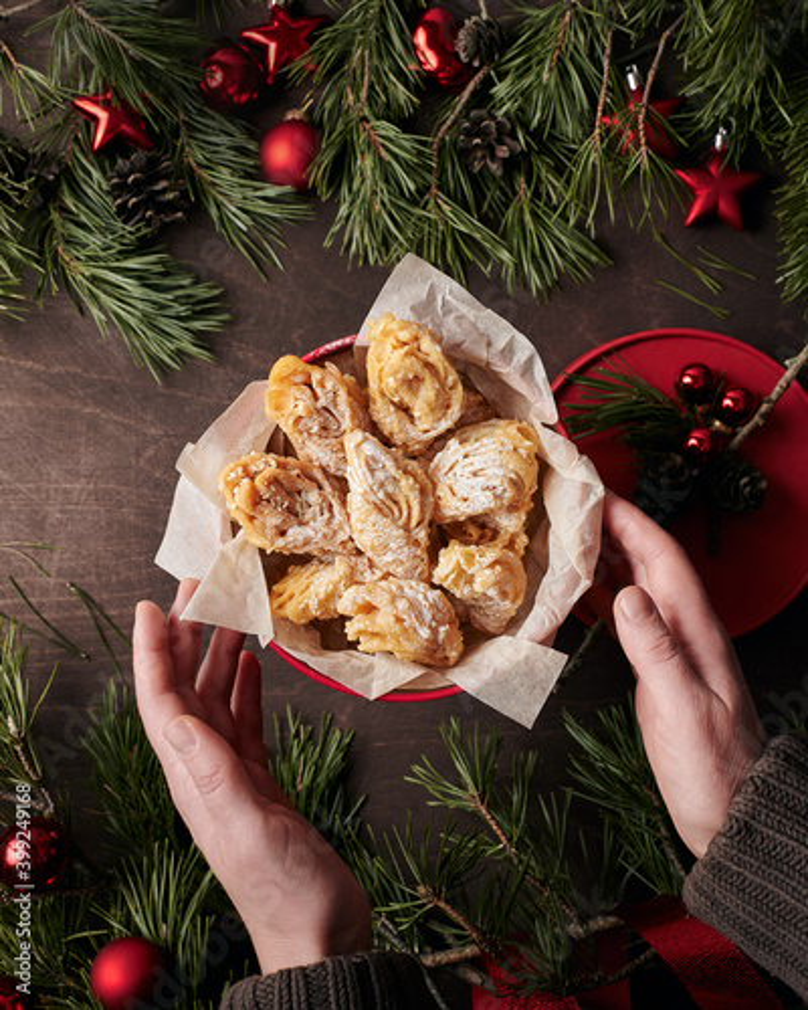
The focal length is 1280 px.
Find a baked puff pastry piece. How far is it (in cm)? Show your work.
Pixel: (388, 508)
Edges: (364, 433), (415, 578)
Apparent span = √((415 - 364)² + (578 - 433)²) = 154 px
Actual span ≈ 7.4 cm
Distance = focal length × actual span / apparent span = 1280 × 7.4 / 154 = 61.5 cm
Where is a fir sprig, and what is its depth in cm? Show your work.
Pixel: (124, 275)
Edges: (59, 192), (203, 358)
Apparent span = √((203 - 59)² + (358 - 192)²) = 220 px
Actual span ≈ 12.5 cm
Distance = focal length × actual span / apparent span = 1280 × 12.5 / 220 = 72.7 cm
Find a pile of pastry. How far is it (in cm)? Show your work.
Pixel: (390, 499)
Edges: (330, 362), (459, 657)
Apparent span = √((459 - 330)² + (657 - 362)²) = 322 px
Actual span ≈ 15.7 cm
Distance = focal length × actual span / apparent span = 1280 × 15.7 / 322 = 62.4 cm
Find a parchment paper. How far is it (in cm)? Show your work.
Pixel: (546, 556)
Edges: (158, 560), (598, 483)
Apparent span = √((598 - 158)² + (560 - 483)²) = 447 px
Actual span ≈ 22.3 cm
Distance = focal length × actual span / apparent span = 1280 × 22.3 / 447 = 63.9 cm
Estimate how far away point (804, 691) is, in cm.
72.1
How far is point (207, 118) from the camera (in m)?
0.739
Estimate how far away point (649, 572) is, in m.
0.645
